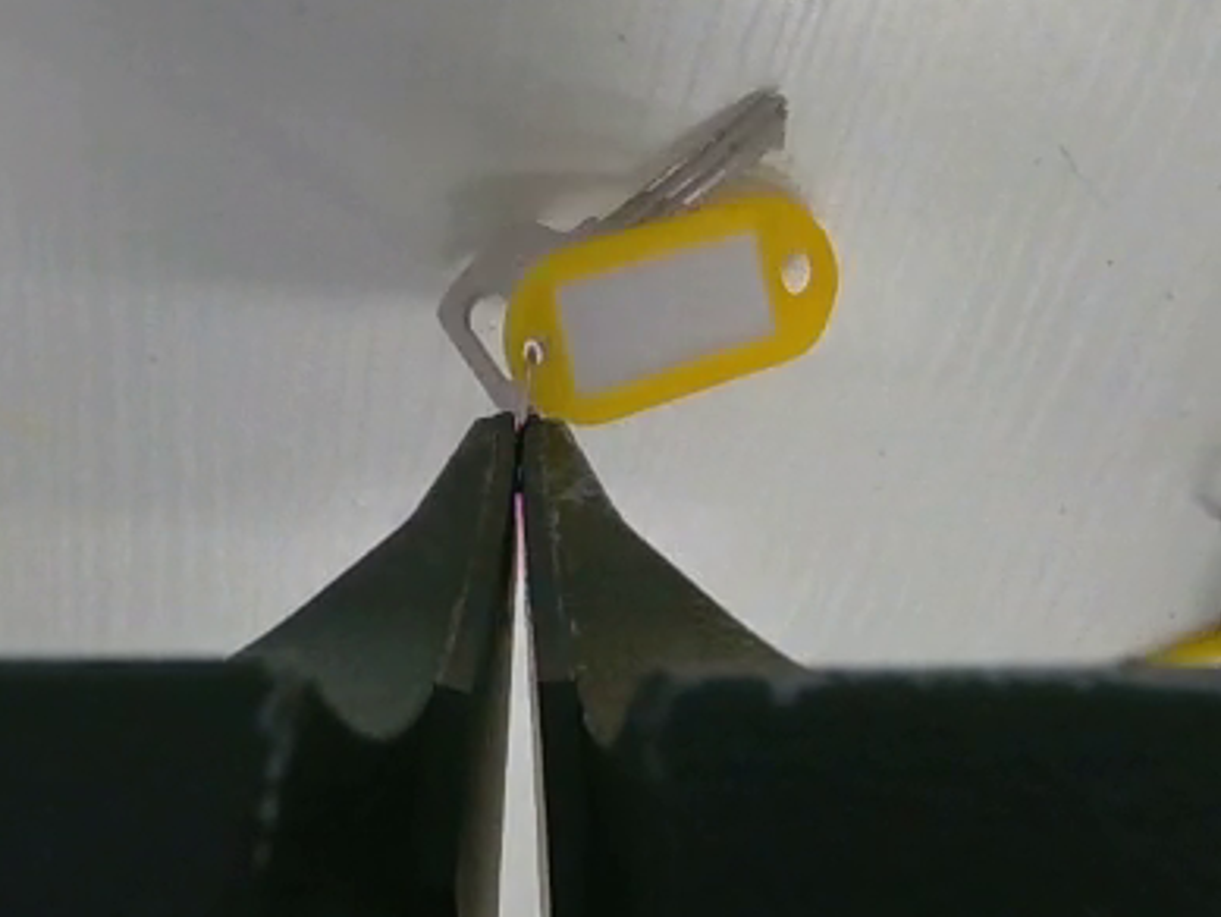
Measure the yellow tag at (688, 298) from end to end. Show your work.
Real size: about 4.5 cm
Edges: (510, 359), (831, 251)
Size in pixels = sqrt((831 - 510)^2 + (359 - 251)^2) = 339 px
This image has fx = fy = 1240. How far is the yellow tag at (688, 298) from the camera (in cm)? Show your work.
Distance from the camera = focal length * real size / size in pixels = 1240 * 4.5 / 339 = 16.5 cm
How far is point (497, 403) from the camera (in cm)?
17.7
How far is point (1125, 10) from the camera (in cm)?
15.6
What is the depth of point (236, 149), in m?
0.158
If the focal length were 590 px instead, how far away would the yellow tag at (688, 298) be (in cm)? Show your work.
Distance from the camera = focal length * real size / size in pixels = 590 * 4.5 / 339 = 7.8 cm
